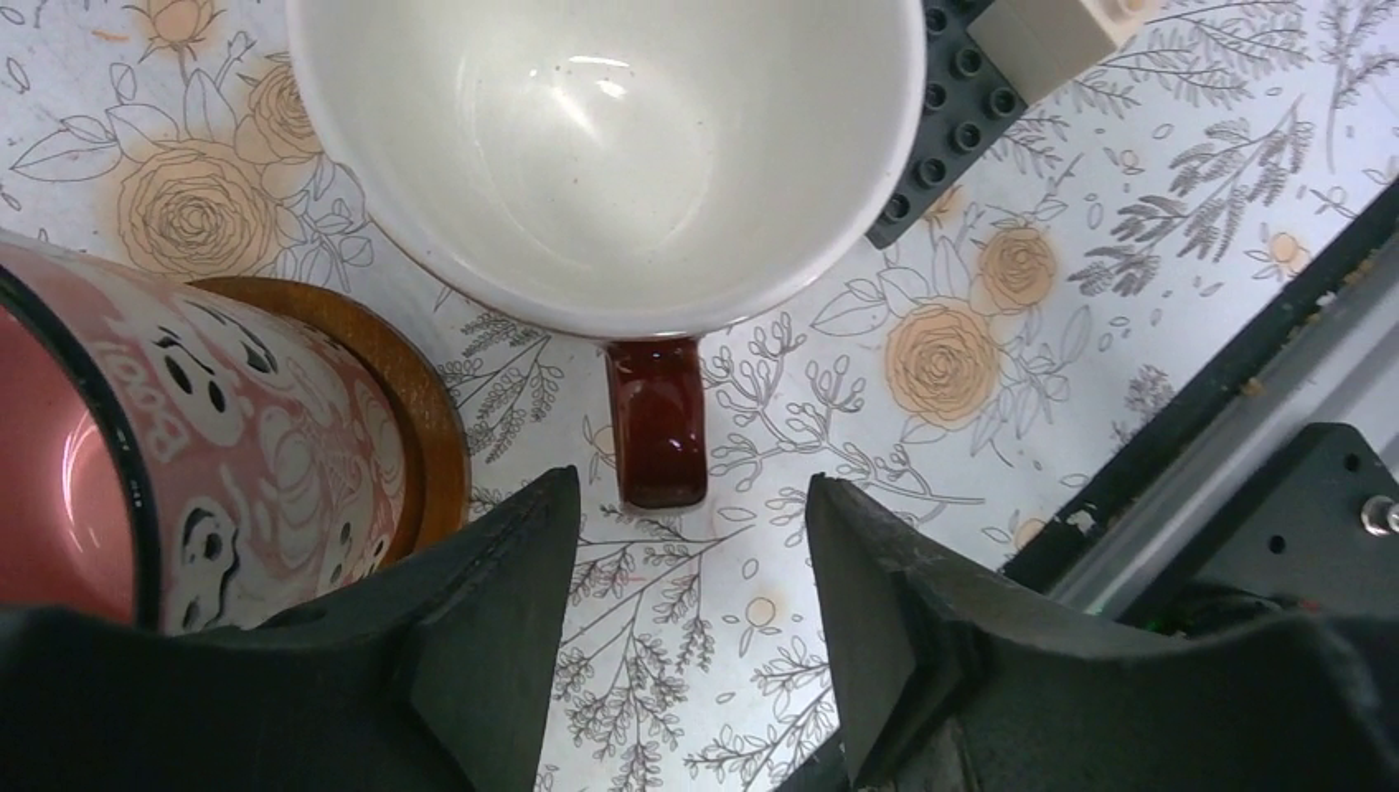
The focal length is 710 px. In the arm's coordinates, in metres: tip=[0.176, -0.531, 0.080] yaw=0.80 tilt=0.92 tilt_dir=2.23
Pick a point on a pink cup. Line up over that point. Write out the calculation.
Pink cup: at (249, 447)
Where the gripper would land: (692, 492)
Gap right in the image ≈ -0.070 m
Gap up in the image ≈ 0.010 m
Image right, in the arm's axes = (cos(yaw), sin(yaw)) = (cos(0.80), sin(0.80)) = (0.697, 0.717)
Image up, in the arm's axes = (-sin(yaw), cos(yaw)) = (-0.717, 0.697)
Move = gap right * image right + gap up * image up = -0.070 * (0.697, 0.717) + 0.010 * (-0.717, 0.697) = (-0.056, -0.043) m
Goal = tip + move = (0.176, -0.531) + (-0.056, -0.043) = (0.120, -0.574) m
Length of the move = sqrt((-0.056)^2 + (-0.043)^2) = 0.071 m
Lined up before moving (within 0.02 m)? 0.071 >= 0.02, so no
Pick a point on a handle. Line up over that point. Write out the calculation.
Handle: at (655, 421)
Where the gripper would land: (692, 492)
Gap right in the image ≈ -0.010 m
Gap up in the image ≈ 0.014 m
Image right, in the arm's axes = (cos(yaw), sin(yaw)) = (cos(0.80), sin(0.80)) = (0.697, 0.717)
Image up, in the arm's axes = (-sin(yaw), cos(yaw)) = (-0.717, 0.697)
Move = gap right * image right + gap up * image up = -0.010 * (0.697, 0.717) + 0.014 * (-0.717, 0.697) = (-0.017, 0.003) m
Goal = tip + move = (0.176, -0.531) + (-0.017, 0.003) = (0.159, -0.528) m
Length of the move = sqrt((-0.017)^2 + 0.003^2) = 0.017 m
Lined up before moving (within 0.02 m)? 0.017 < 0.02, so yes
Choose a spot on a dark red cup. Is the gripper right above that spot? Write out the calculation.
Dark red cup: at (612, 149)
Where the gripper would land: (692, 492)
Gap right in the image ≈ -0.014 m
Gap up in the image ≈ 0.089 m
Image right, in the arm's axes = (cos(yaw), sin(yaw)) = (cos(0.80), sin(0.80)) = (0.697, 0.717)
Image up, in the arm's axes = (-sin(yaw), cos(yaw)) = (-0.717, 0.697)
Move = gap right * image right + gap up * image up = -0.014 * (0.697, 0.717) + 0.089 * (-0.717, 0.697) = (-0.074, 0.052) m
Goal = tip + move = (0.176, -0.531) + (-0.074, 0.052) = (0.102, -0.479) m
Length of the move = sqrt((-0.074)^2 + 0.052^2) = 0.090 m
Lined up (within 0.02 m)? 0.090 >= 0.02, so no
